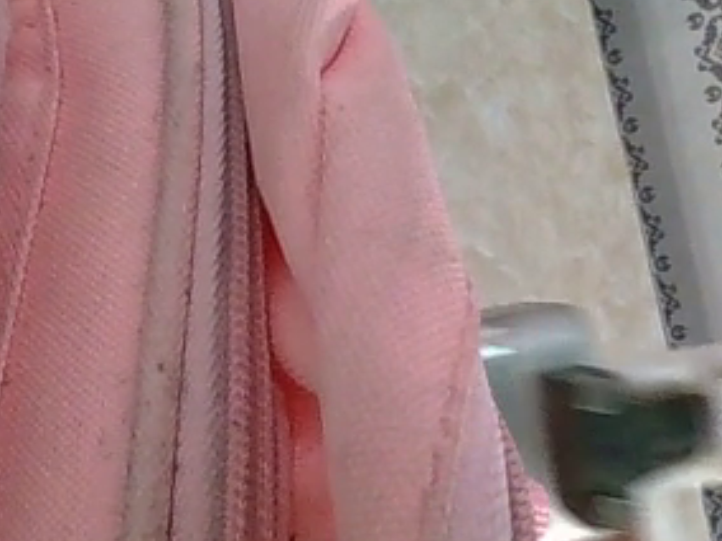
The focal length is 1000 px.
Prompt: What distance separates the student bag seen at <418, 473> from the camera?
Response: It's about 78 mm away.

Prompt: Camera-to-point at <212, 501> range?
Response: The depth is 106 mm.

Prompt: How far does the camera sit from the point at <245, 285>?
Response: Roughly 115 mm from the viewpoint.

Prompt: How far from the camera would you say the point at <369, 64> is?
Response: It's about 109 mm away.

